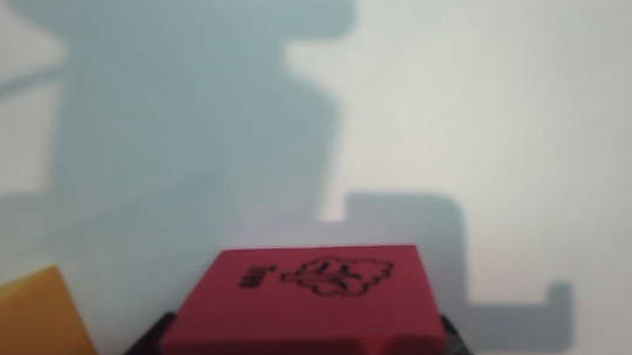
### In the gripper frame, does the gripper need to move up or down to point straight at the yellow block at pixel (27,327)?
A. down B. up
A.

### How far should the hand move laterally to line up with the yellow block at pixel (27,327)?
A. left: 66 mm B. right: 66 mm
A.

